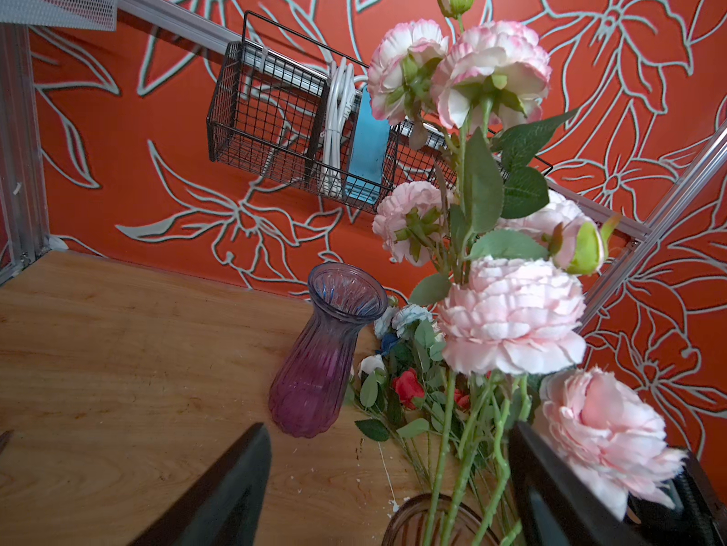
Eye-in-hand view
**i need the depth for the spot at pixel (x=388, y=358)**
57.3 cm, roughly.

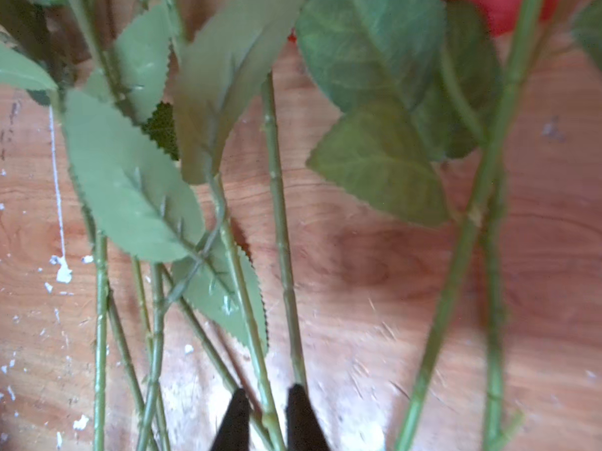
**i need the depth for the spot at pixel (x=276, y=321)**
14.2 cm, roughly.

